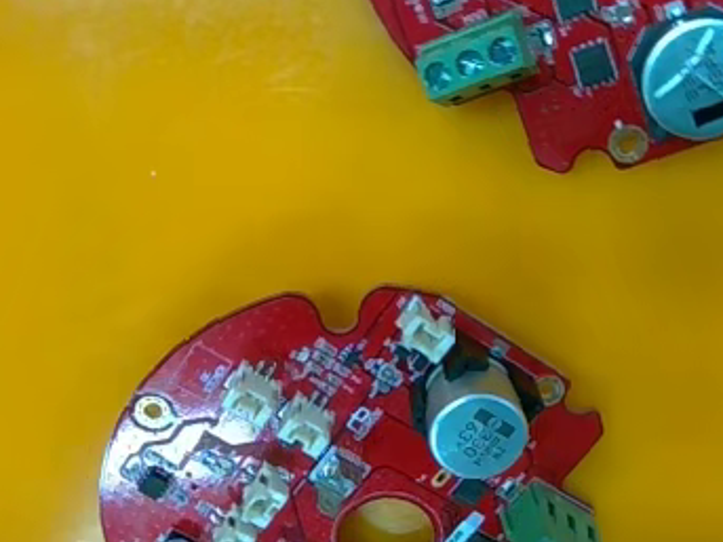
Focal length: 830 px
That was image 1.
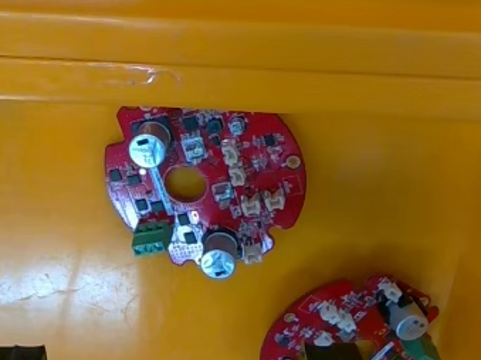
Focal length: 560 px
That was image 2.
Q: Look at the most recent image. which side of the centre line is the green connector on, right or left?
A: left
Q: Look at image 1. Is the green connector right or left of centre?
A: right
